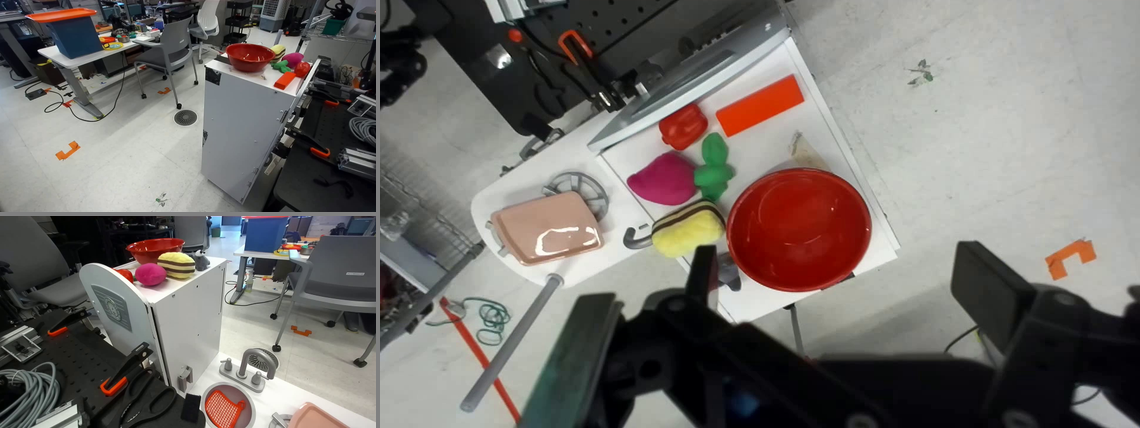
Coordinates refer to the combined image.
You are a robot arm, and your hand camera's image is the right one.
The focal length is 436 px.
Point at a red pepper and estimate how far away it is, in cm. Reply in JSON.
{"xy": [683, 126], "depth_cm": 43.6}
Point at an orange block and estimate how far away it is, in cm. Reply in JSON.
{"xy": [761, 106], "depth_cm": 45.0}
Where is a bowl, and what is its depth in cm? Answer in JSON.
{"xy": [798, 229], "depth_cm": 53.5}
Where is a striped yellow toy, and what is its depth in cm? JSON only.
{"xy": [688, 232], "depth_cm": 48.6}
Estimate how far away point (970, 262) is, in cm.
15.0
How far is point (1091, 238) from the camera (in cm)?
149.6
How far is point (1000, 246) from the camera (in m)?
1.516
